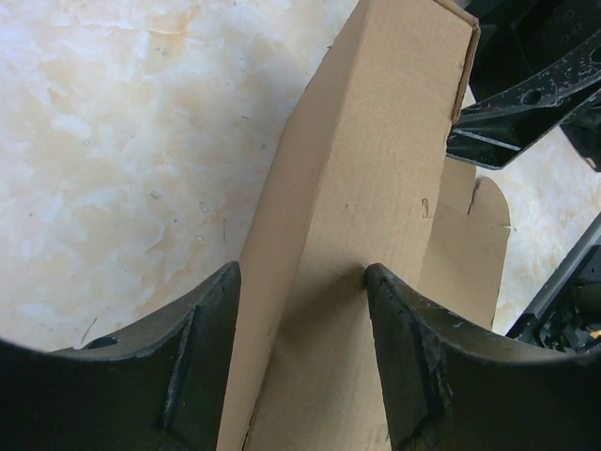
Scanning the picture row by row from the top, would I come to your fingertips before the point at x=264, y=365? yes
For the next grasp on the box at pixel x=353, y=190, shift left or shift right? right
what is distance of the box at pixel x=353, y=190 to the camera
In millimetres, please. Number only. 154
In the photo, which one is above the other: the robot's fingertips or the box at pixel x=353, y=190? the box at pixel x=353, y=190
